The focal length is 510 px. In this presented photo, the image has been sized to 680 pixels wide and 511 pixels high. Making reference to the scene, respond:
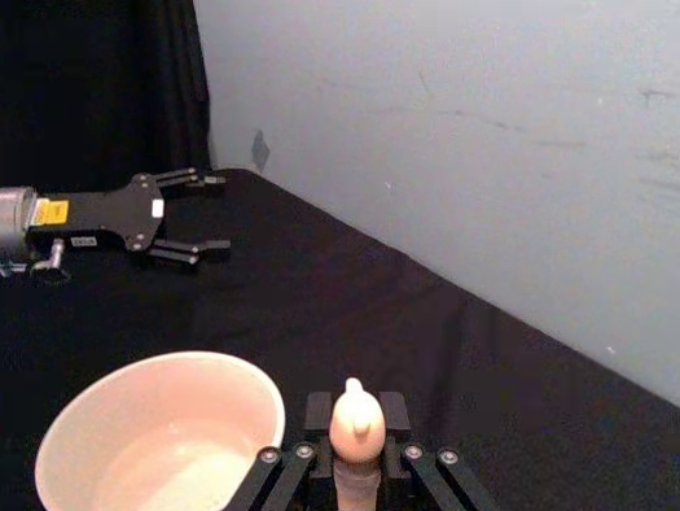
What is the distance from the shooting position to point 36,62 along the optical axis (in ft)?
2.73

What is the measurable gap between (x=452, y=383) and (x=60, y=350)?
352 mm

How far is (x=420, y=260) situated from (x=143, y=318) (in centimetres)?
30.9

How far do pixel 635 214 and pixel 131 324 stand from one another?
1.483 feet

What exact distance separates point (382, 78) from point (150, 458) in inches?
17.21

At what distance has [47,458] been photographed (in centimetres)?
26.5

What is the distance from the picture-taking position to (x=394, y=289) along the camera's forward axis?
0.54 meters

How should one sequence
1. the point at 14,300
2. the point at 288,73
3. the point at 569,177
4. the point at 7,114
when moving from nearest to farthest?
the point at 569,177 < the point at 14,300 < the point at 288,73 < the point at 7,114

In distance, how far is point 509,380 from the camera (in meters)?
0.42

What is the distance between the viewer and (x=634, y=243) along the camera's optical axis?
15.25 inches

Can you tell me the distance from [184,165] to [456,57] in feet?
2.28

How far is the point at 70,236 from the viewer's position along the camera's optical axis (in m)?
0.38

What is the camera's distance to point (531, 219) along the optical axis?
457 mm

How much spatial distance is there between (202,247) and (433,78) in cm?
28.4

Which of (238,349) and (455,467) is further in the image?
(238,349)

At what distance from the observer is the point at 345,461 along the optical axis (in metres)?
0.14

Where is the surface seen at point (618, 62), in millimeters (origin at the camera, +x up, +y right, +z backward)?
(136, 196, -357)

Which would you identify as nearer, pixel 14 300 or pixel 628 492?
pixel 628 492

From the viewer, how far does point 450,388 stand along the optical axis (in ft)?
1.36

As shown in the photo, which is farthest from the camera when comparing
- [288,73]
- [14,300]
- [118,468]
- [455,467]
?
[288,73]

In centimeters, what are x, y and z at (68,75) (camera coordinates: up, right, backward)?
(31.3, -47.4, -86.8)

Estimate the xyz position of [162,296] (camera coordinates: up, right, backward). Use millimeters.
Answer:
(-44, -191, -546)

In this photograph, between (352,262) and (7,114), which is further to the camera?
(7,114)
